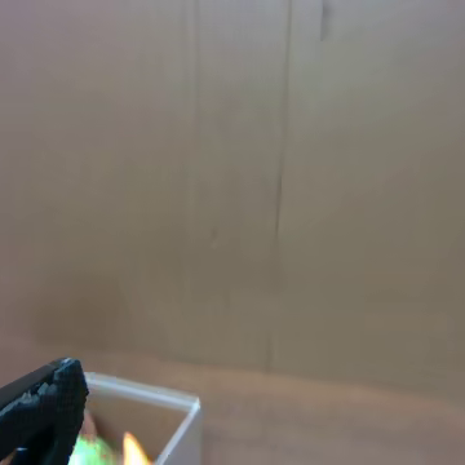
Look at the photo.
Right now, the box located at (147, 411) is 44.3 centimeters from the gripper tips.
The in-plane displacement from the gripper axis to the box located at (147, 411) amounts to 15.0 centimeters to the left and 31.4 centimeters down.
